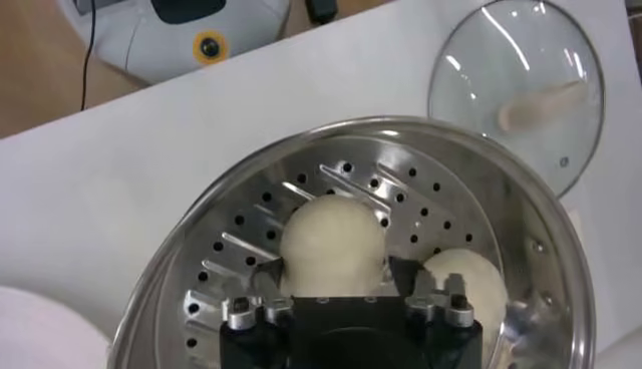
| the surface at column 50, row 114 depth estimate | 98.3 centimeters |
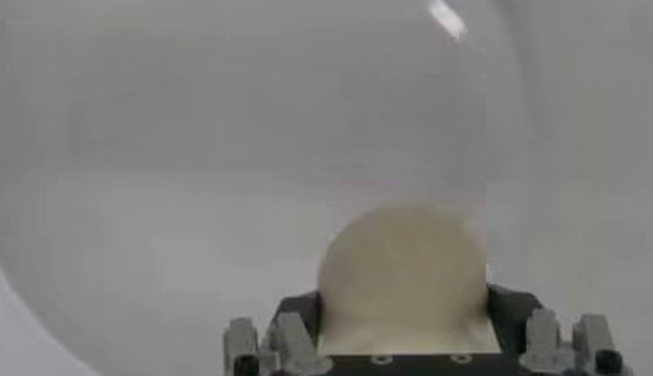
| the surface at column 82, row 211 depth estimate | 31.2 centimeters |
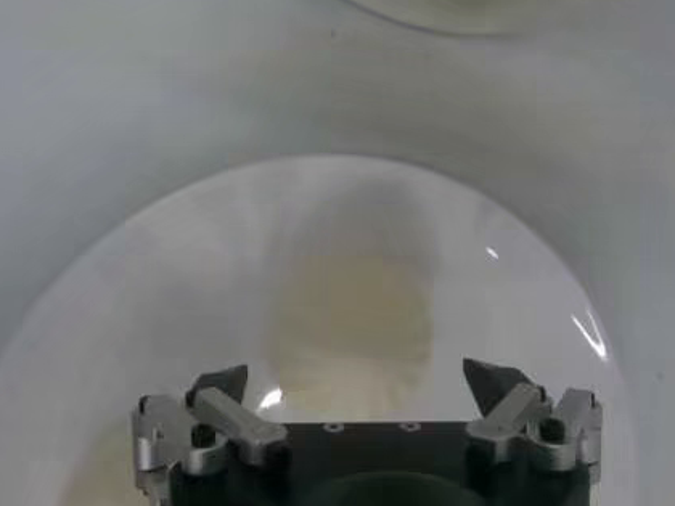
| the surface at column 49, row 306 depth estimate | 20.3 centimeters |
